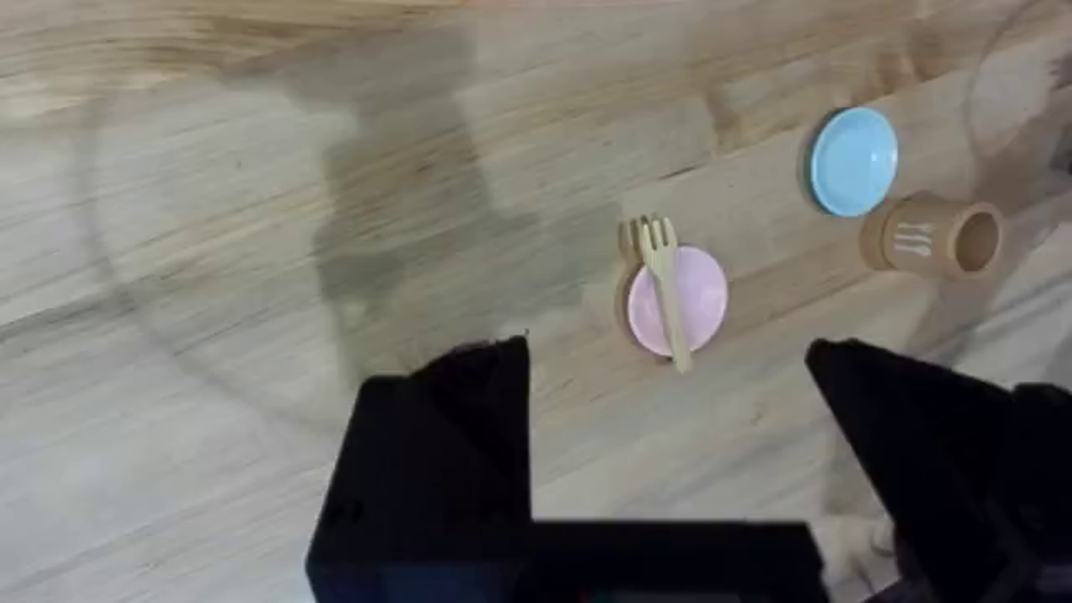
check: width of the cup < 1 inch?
No
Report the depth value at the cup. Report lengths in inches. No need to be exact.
18 inches
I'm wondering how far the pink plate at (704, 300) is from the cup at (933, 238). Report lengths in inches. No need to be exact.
7 inches
